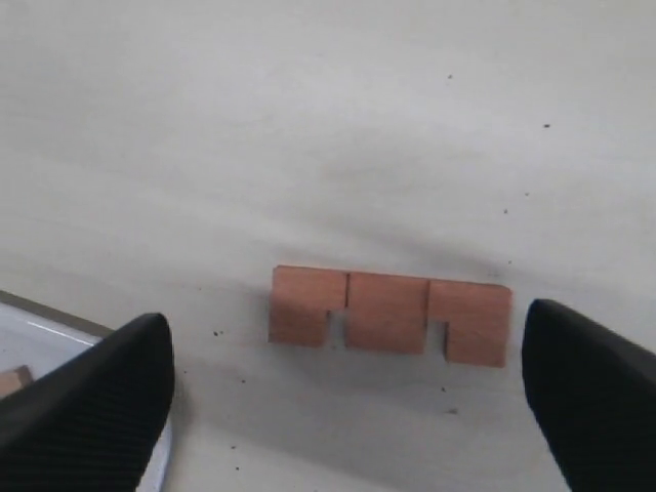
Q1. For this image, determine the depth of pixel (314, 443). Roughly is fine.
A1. Roughly 0.17 m

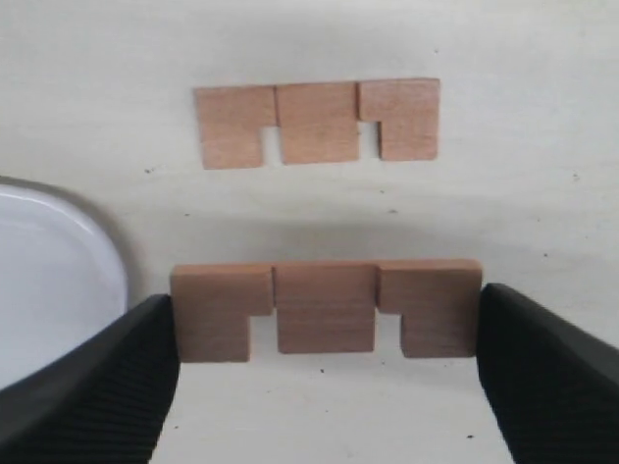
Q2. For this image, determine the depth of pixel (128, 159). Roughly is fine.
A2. Roughly 0.16 m

